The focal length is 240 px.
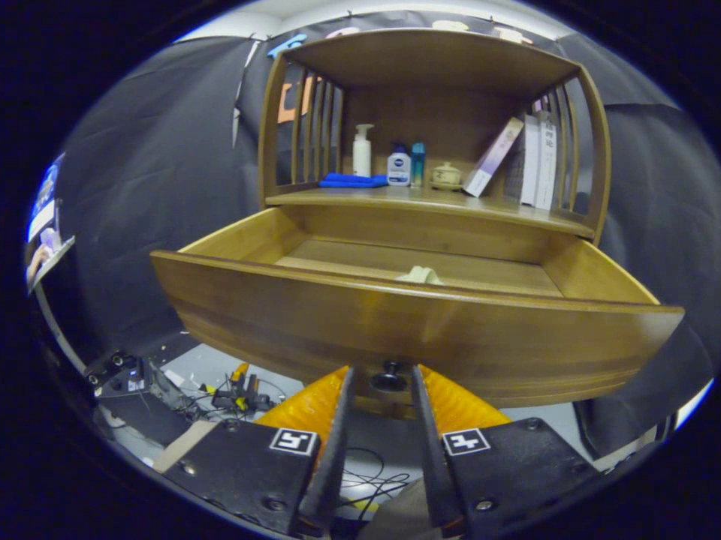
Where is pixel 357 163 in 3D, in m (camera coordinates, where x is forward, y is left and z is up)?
(0.564, 0.013, 0.312)

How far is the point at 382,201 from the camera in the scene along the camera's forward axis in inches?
13.08

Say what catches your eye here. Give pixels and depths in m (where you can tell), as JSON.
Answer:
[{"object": "blue cloth", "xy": [351, 181], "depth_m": 0.528}, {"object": "small dark knob", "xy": [389, 374]}, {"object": "wooden cabinet", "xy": [438, 90]}, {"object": "small lidded jar", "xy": [447, 175], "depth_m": 0.507}, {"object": "drawer", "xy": [415, 331], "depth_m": 0.120}]

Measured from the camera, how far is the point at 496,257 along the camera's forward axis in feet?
1.333

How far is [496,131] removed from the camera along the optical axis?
459 mm

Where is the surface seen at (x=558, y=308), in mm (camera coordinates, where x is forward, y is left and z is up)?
(89, -98, -22)

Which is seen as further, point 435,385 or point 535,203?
point 535,203

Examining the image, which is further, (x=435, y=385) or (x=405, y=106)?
(x=405, y=106)

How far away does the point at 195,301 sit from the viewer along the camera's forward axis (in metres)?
0.178

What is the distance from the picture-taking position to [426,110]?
497 millimetres

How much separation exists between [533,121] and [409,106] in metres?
0.342

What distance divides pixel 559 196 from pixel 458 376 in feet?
1.517

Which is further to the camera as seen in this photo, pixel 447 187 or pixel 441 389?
pixel 447 187

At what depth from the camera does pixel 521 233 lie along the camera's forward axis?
1.191 feet

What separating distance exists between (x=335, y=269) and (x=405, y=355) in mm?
271

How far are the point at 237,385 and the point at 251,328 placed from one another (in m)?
0.778

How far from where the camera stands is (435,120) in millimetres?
505

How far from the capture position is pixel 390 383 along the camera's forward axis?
5.10 inches
